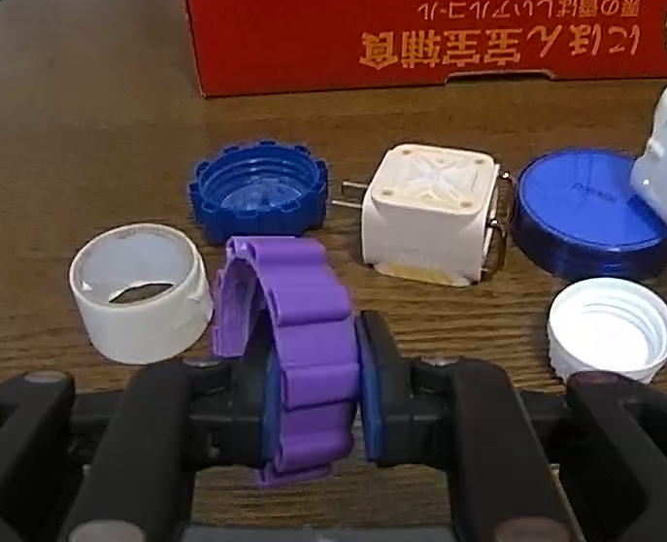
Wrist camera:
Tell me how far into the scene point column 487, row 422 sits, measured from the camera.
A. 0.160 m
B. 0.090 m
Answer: B
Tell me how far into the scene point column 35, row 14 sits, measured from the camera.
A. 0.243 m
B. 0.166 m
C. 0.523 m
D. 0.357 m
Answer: C
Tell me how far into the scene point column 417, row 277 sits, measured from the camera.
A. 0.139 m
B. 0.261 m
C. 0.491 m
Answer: B
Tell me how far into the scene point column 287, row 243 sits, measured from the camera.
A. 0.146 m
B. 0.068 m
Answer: A
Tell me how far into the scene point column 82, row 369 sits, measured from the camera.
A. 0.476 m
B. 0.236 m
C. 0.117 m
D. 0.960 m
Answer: B
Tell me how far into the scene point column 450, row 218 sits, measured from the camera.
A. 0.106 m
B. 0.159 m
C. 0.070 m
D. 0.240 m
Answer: D
